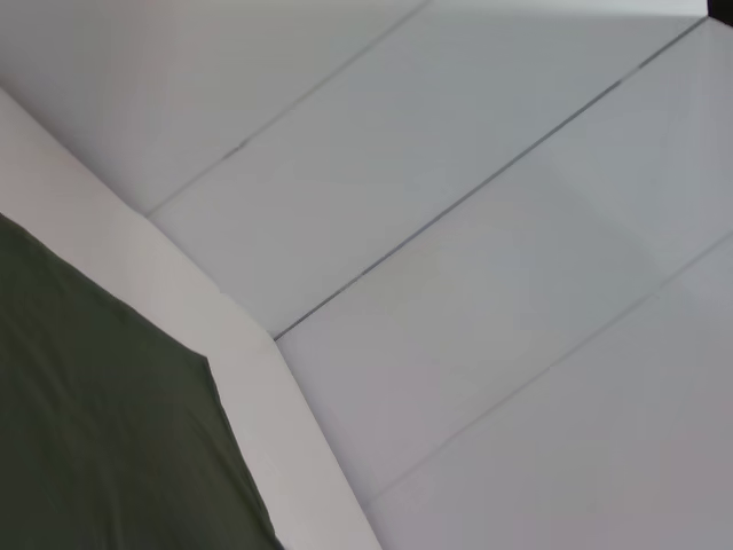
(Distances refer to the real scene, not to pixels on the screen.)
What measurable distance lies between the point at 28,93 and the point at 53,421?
1.862 ft

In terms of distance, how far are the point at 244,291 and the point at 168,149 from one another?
325 mm

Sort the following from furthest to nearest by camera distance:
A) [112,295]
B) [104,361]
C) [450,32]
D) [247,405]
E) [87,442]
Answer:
[450,32] → [247,405] → [112,295] → [104,361] → [87,442]

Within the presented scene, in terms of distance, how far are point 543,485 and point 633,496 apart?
12.4cm

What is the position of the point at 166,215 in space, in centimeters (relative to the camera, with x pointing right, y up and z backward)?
(-29.9, 9.9, -108.9)

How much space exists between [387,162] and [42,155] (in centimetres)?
58.7

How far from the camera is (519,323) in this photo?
118.5 centimetres

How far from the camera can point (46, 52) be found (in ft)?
2.83

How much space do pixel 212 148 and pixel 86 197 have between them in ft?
0.79

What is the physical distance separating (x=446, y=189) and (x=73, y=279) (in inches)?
32.19

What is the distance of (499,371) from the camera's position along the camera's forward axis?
1.15 meters

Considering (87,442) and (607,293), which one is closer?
(87,442)

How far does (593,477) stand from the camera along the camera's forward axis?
3.298ft

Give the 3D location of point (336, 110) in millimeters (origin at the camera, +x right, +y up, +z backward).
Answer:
(-36, 271, -1118)

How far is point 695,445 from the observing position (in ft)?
3.19

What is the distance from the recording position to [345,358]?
1.29 meters

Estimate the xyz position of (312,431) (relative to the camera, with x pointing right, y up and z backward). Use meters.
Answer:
(-0.076, -0.247, -1.135)

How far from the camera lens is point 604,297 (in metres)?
1.15

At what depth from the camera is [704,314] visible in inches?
42.09

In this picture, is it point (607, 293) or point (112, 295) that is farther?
point (607, 293)

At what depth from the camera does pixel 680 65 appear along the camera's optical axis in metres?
1.31

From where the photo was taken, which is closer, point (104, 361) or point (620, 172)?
point (104, 361)

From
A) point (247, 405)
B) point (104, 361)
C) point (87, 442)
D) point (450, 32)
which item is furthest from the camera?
point (450, 32)
